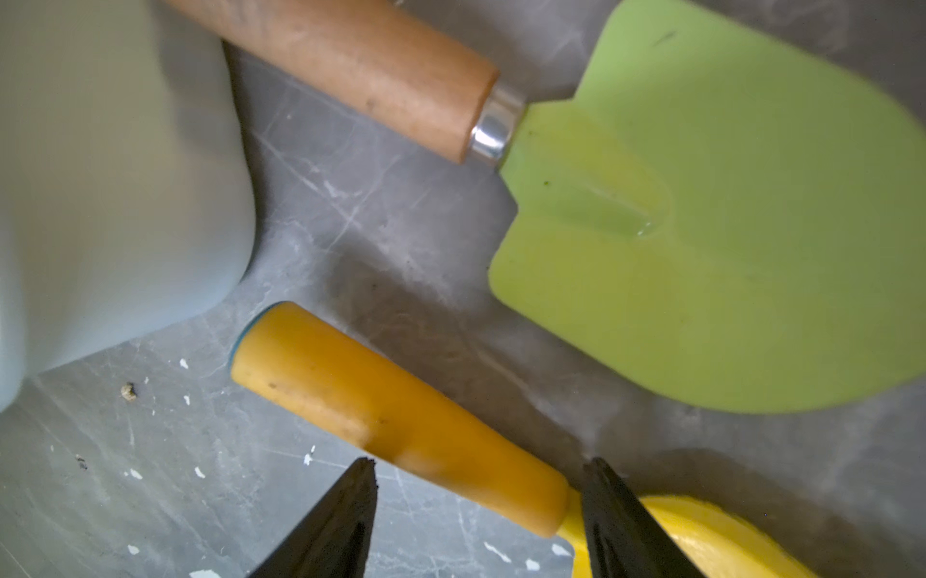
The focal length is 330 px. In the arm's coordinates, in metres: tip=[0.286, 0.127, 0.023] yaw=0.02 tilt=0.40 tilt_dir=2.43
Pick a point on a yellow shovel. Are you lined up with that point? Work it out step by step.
Yellow shovel: pixel (391, 415)
Where the gripper would land: (470, 475)
Gap right in the image ≈ -0.020 m
Gap up in the image ≈ 0.020 m
Image right, in the arm's axes = (cos(yaw), sin(yaw)) = (cos(0.02), sin(0.02)) = (1.000, 0.020)
Image up, in the arm's axes = (-sin(yaw), cos(yaw)) = (-0.020, 1.000)
Move = gap right × image right + gap up × image up = -0.020 × (1.000, 0.020) + 0.020 × (-0.020, 1.000) = (-0.020, 0.020) m
New position = tip + move = (0.286, 0.127) + (-0.020, 0.020) = (0.266, 0.147) m
Distance to move = √((-0.020)² + 0.020²) = 0.028 m
Lined up (within 0.02 m)? 0.028 ≥ 0.02, so no
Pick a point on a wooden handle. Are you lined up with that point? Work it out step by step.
Wooden handle: pixel (386, 79)
Where the gripper would land: (470, 475)
Gap right in the image ≈ -0.018 m
Gap up in the image ≈ 0.097 m
Image right, in the arm's axes = (cos(yaw), sin(yaw)) = (cos(0.02), sin(0.02)) = (1.000, 0.020)
Image up, in the arm's axes = (-sin(yaw), cos(yaw)) = (-0.020, 1.000)
Move = gap right × image right + gap up × image up = -0.018 × (1.000, 0.020) + 0.097 × (-0.020, 1.000) = (-0.020, 0.097) m
New position = tip + move = (0.286, 0.127) + (-0.020, 0.097) = (0.266, 0.224) m
Distance to move = √((-0.020)² + 0.097²) = 0.099 m
Lined up (within 0.02 m)? 0.099 ≥ 0.02, so no
